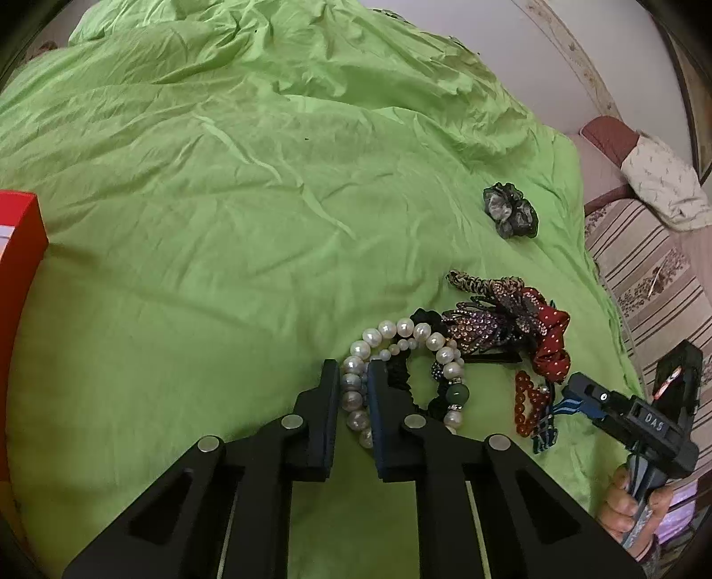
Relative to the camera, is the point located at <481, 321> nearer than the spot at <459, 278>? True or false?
true
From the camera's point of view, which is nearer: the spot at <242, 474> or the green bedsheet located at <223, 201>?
The spot at <242, 474>.
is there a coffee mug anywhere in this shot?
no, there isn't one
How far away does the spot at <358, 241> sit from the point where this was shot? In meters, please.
Looks like 0.162 meters.
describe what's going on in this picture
a black two-jawed gripper is at a string of pearly beads on a rumpled green sheet, with hair accessories nearby and a hand holding another black device on the right.
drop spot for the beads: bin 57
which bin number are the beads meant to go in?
the beads are meant to go in bin 57.
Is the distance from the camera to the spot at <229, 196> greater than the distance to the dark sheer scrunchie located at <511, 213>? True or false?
false
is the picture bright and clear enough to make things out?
yes, it's a bit soft and dim around the edges but the main items are clear enough.
